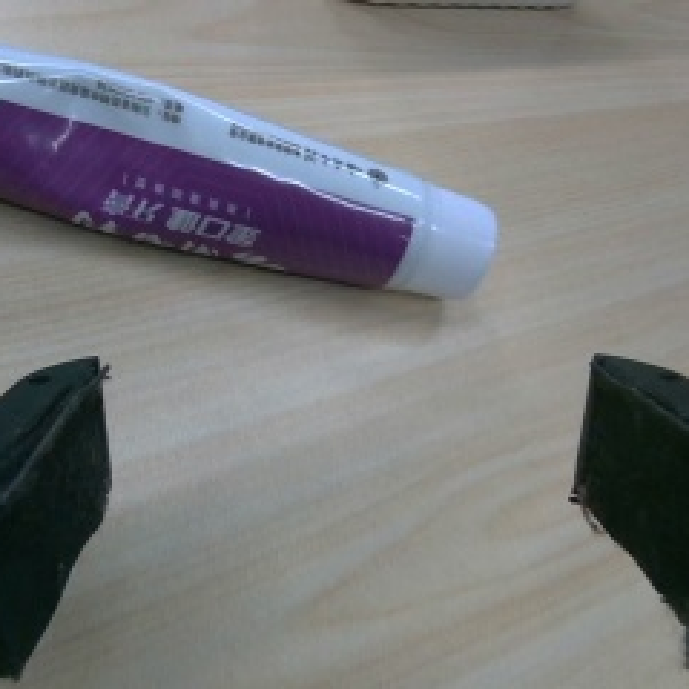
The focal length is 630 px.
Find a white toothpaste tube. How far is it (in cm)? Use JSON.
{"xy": [53, 133], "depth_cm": 13.9}
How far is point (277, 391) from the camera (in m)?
0.148
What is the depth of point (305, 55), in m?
0.218
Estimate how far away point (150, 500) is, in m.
0.127
